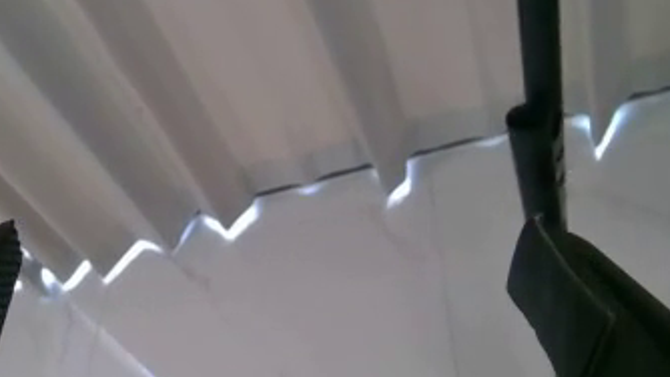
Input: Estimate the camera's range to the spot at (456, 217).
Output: Estimated at 4.5 feet.
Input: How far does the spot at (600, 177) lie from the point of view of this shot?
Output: 4.3 feet.
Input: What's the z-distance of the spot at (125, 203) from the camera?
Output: Estimated at 4.7 feet.
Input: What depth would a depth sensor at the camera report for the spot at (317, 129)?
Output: The spot at (317, 129) sits about 4.7 feet away.
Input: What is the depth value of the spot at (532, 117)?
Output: Roughly 1.3 feet.
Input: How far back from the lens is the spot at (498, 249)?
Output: Around 4.2 feet.
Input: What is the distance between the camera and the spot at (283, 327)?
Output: It's roughly 4.2 feet from the lens.
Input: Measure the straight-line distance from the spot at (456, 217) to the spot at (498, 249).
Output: I get 0.4 feet.
